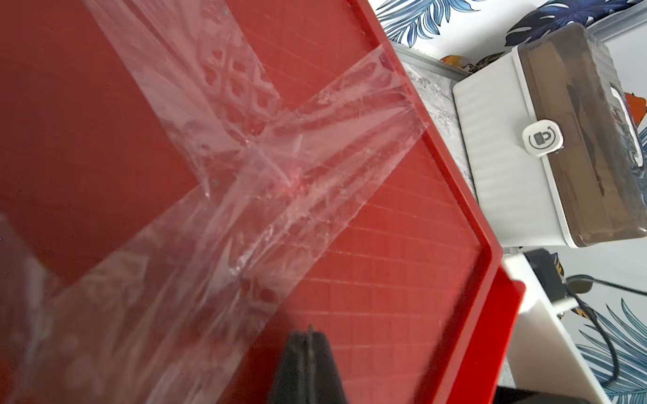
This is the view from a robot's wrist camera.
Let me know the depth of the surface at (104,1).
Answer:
about 3.1 in
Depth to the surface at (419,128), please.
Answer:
about 6.1 in
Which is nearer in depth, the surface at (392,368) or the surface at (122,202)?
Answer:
the surface at (122,202)
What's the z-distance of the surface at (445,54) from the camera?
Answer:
about 26.0 in
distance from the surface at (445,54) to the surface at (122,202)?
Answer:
about 28.4 in
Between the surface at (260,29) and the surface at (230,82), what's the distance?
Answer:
about 1.0 in
